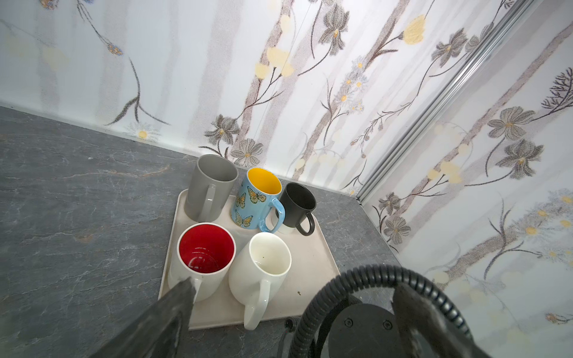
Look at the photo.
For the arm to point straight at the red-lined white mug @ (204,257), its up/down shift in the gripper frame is 18 cm down.
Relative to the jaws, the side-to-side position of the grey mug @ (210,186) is 15 cm left.
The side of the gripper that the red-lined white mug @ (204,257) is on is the left.
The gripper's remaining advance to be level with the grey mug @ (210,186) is 26 cm.
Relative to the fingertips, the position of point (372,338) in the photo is lower.
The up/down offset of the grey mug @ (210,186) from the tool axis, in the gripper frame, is 9 cm down.
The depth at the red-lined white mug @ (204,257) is 35 cm.
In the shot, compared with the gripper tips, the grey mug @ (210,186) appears higher.
